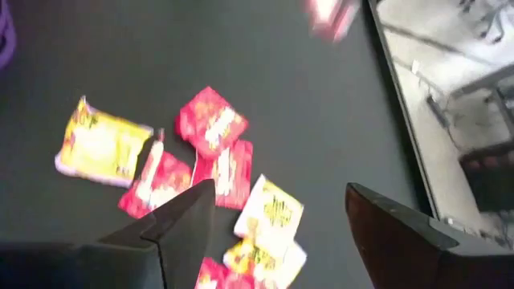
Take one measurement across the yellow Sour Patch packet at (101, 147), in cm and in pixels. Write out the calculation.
Physical size ≈ 6.6 cm
Endpoints: (88, 178), (115, 117)
Size in the image = √((115 - 88)² + (178 - 117)²) = 67 px
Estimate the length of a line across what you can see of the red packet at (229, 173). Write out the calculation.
Physical size ≈ 6.9 cm
Endpoints: (193, 171), (250, 175)
Size in the image = √((250 - 193)² + (175 - 171)²) = 57 px
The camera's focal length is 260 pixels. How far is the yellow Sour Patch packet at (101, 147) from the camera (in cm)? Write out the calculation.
Distance = focal length · physical size / size in the image = 260 · 6.6 / 67 = 25.6 cm
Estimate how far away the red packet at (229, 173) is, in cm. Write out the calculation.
Distance = focal length · physical size / size in the image = 260 · 6.9 / 57 = 31.5 cm
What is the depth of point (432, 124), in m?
2.149
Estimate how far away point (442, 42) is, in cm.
274.4
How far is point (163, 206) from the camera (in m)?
0.080
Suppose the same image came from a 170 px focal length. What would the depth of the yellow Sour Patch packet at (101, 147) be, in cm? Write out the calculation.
Distance = focal length · physical size / size in the image = 170 · 6.6 / 67 = 16.7 cm
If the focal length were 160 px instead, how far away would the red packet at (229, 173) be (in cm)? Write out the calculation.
Distance = focal length · physical size / size in the image = 160 · 6.9 / 57 = 19.4 cm
